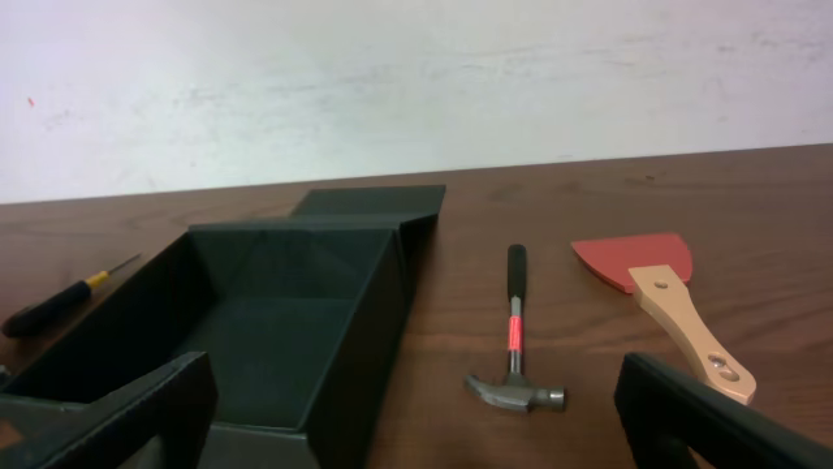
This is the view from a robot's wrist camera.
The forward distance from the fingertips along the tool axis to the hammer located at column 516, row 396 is 5 in.
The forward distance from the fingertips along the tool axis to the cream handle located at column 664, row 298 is 8 in.
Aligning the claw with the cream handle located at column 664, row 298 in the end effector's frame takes 7 in right and 4 in down.
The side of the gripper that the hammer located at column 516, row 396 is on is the right.
